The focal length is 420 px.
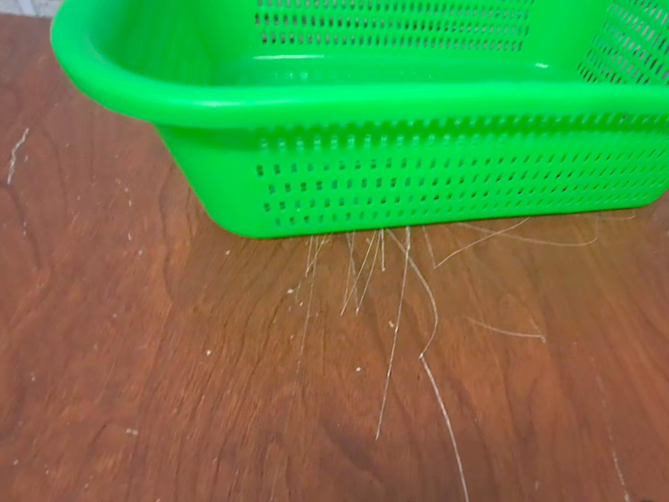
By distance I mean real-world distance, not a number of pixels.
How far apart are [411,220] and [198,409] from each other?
0.451ft

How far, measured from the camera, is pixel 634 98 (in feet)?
0.560

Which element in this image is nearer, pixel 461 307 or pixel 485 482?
pixel 485 482

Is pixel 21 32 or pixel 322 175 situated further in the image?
pixel 21 32

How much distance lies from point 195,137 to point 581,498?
0.677 feet

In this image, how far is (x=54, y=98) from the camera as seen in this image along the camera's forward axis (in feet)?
1.137

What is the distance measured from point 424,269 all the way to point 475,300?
0.033m

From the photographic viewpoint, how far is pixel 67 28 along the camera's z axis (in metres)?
0.188

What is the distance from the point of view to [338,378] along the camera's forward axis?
19.2 cm

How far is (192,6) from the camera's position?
0.331 m

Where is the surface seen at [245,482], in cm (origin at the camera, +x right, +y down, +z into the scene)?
(-3.2, 8.3, 16.6)

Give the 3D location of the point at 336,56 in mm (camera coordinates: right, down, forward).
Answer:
(6, -153, 381)

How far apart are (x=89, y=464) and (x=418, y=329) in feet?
0.462

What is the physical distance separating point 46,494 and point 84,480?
0.038 ft

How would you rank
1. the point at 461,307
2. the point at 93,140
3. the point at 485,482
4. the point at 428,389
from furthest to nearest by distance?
the point at 93,140 > the point at 461,307 > the point at 428,389 > the point at 485,482

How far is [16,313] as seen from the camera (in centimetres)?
22.4

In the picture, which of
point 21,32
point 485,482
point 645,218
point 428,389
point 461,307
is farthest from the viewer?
point 21,32

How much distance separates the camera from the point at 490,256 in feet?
0.784

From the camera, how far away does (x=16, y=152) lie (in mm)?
304

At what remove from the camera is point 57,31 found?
0.188 meters

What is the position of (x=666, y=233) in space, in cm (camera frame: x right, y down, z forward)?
(22.4, -1.2, 25.1)

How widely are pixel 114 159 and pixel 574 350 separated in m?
0.291

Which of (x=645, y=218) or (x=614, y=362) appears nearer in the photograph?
(x=614, y=362)
